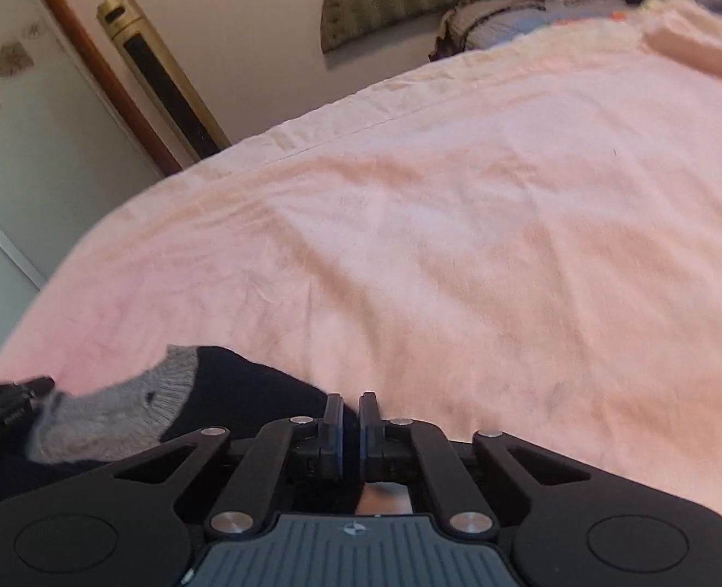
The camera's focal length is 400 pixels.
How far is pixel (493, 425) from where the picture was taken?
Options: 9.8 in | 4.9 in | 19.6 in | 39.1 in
4.9 in
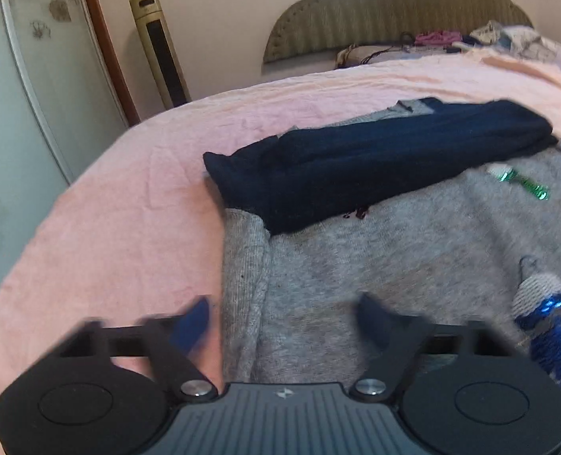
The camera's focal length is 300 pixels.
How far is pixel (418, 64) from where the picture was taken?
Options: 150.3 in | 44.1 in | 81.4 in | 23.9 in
23.9 in
